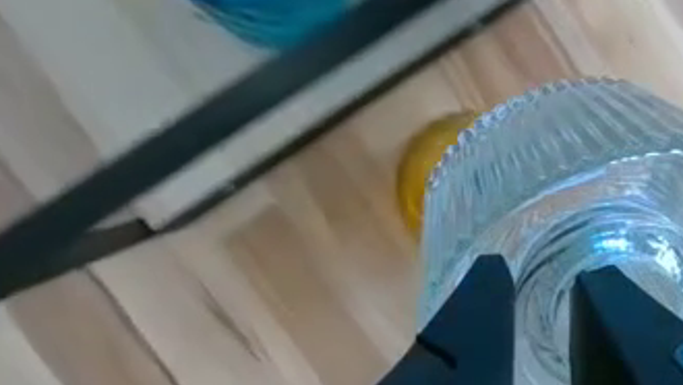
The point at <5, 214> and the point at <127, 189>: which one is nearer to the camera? point at <127, 189>
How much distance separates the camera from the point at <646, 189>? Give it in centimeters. 11.0
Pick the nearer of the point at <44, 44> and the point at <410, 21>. point at <410, 21>
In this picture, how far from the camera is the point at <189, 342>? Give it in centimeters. 35.0
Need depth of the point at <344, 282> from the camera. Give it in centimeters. 34.4
